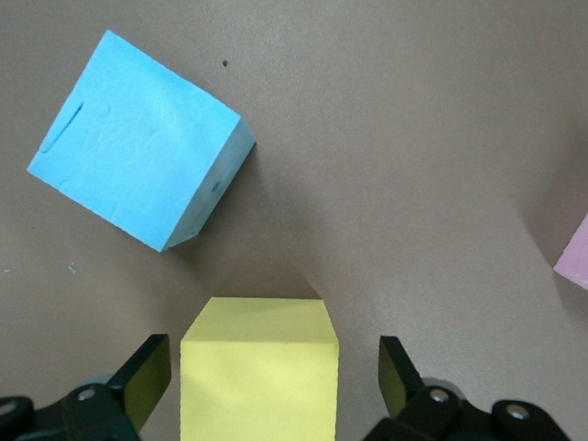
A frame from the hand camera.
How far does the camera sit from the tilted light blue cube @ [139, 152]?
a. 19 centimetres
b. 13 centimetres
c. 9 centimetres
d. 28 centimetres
b
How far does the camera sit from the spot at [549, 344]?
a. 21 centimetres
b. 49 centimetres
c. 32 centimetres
a
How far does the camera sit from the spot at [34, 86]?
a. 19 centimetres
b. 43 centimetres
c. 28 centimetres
a
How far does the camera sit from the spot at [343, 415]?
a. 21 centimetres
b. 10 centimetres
a
